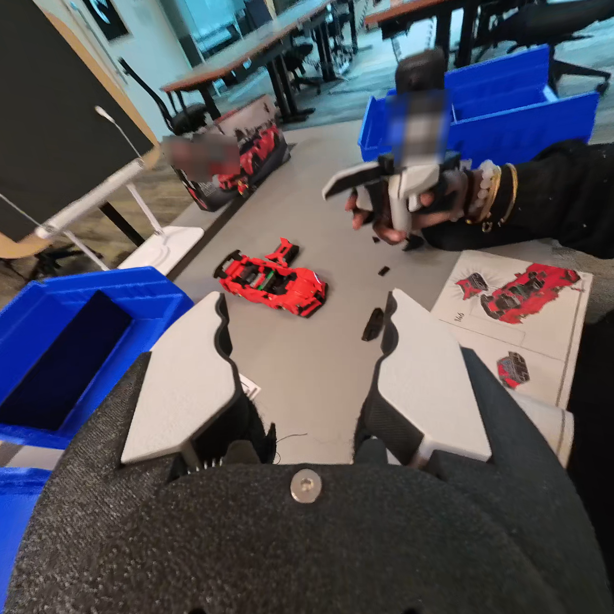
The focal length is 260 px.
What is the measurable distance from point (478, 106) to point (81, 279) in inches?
29.39

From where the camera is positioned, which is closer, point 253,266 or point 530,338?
point 530,338

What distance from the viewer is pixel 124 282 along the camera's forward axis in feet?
1.22

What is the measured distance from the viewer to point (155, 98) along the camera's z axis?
2.47 m

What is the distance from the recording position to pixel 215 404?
7.0cm

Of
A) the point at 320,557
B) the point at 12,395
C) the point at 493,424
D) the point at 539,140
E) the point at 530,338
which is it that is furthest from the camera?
the point at 539,140

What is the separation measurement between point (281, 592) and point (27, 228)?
0.56m

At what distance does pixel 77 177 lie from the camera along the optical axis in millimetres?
418

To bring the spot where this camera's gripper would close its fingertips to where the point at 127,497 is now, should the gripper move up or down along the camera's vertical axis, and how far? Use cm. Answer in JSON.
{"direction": "down", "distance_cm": 4.7}

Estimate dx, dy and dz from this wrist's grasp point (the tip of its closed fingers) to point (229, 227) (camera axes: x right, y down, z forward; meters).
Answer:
(-0.170, -0.166, 0.423)

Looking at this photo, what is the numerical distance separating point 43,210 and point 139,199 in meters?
0.17

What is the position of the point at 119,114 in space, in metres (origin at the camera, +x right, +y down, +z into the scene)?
(-0.333, -0.343, 0.458)

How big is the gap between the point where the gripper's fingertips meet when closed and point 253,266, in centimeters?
28.2

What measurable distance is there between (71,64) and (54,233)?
0.27 m

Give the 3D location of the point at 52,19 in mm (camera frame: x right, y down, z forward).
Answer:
(-384, -436, 390)

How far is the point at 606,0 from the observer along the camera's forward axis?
1298mm

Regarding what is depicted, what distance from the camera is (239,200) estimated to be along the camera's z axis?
2.086 ft

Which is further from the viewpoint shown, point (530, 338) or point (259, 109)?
point (259, 109)

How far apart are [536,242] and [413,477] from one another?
0.39 m

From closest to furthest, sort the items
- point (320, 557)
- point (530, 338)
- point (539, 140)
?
point (320, 557) → point (530, 338) → point (539, 140)

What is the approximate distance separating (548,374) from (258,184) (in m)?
0.67

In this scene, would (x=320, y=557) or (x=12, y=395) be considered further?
(x=12, y=395)

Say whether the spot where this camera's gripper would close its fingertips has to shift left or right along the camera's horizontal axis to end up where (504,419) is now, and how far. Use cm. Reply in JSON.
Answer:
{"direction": "right", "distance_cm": 5.0}

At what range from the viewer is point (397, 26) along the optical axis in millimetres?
1387

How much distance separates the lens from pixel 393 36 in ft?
4.75

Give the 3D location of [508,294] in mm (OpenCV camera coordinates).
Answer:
(226, -14, 288)

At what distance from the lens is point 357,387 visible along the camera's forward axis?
0.28 metres
